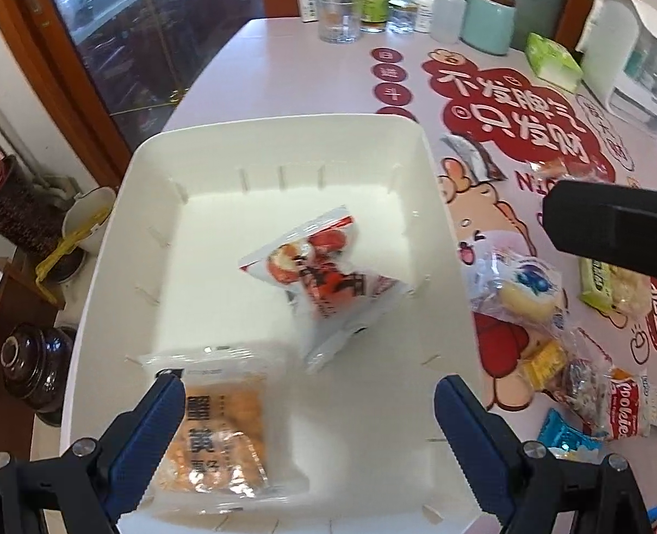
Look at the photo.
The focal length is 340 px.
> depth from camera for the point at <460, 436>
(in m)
About 0.086 m
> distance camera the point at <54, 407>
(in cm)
About 69.9 cm
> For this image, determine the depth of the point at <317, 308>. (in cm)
About 21.6 cm
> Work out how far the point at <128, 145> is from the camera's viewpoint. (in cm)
About 102.0 cm
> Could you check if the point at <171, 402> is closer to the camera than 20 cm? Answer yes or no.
Yes
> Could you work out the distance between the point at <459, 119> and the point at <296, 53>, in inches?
About 11.7 in
